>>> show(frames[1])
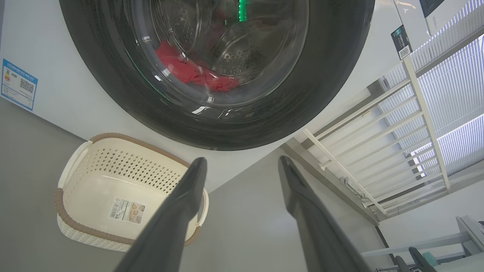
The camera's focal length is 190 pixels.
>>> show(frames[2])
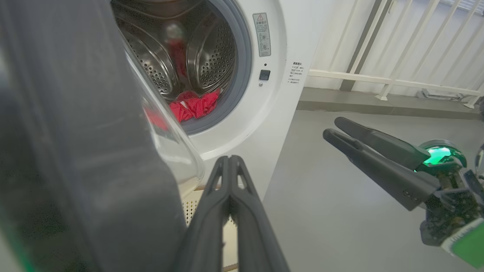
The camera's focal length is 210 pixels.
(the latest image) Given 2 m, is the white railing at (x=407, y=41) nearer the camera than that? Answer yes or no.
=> yes
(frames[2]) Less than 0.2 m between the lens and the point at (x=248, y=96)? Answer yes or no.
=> no
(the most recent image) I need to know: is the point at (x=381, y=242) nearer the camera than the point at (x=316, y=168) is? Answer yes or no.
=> yes
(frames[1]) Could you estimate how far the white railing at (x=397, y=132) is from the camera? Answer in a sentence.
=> Along the camera's viewing axis, the white railing at (x=397, y=132) is 1.399 m out.
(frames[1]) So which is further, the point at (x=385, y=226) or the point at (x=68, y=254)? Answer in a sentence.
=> Between the point at (x=385, y=226) and the point at (x=68, y=254), the more distant from the lens is the point at (x=385, y=226).
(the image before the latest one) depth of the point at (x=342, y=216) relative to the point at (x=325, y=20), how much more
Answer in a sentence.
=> From the camera, the point at (x=342, y=216) is more distant than the point at (x=325, y=20) by 1.084 m.
